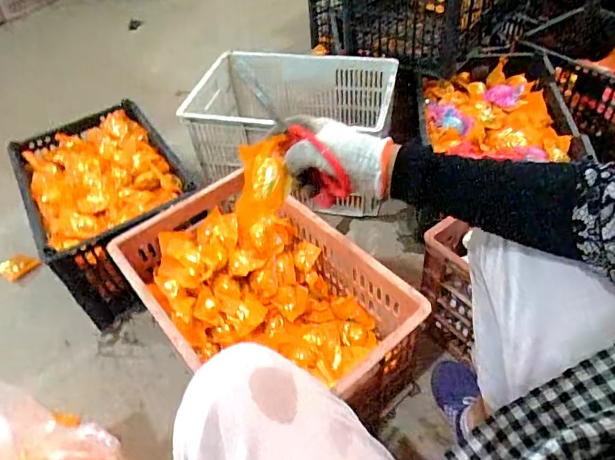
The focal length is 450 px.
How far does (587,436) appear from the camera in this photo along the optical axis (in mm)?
357

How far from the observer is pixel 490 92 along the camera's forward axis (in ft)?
3.35

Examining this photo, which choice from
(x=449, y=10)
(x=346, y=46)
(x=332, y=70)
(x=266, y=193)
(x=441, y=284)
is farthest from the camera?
(x=346, y=46)

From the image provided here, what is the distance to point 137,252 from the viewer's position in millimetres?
828

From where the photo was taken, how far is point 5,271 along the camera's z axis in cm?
106.1

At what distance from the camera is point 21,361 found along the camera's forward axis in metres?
0.94

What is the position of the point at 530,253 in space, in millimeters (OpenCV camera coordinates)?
(223, 24, 447)

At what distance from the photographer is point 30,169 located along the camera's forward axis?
41.20 inches

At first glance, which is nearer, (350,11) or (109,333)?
(109,333)

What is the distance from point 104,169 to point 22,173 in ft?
0.60

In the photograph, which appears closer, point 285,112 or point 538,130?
point 538,130

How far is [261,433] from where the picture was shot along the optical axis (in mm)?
346

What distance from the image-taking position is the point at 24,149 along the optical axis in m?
1.06

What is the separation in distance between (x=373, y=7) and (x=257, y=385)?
1084mm

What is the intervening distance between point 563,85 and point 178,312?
39.65 inches

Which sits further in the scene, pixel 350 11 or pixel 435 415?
pixel 350 11

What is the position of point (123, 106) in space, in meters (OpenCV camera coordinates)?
(-0.485, -0.326, 1.179)

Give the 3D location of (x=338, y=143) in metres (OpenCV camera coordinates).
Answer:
(0.032, -0.090, 0.463)

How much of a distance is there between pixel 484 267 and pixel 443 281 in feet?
0.87

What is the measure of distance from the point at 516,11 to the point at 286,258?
2.893 feet

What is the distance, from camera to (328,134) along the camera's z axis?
46.9 cm

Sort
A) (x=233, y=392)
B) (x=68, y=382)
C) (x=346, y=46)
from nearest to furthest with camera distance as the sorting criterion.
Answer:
(x=233, y=392) < (x=68, y=382) < (x=346, y=46)

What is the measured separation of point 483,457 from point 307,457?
0.19 meters
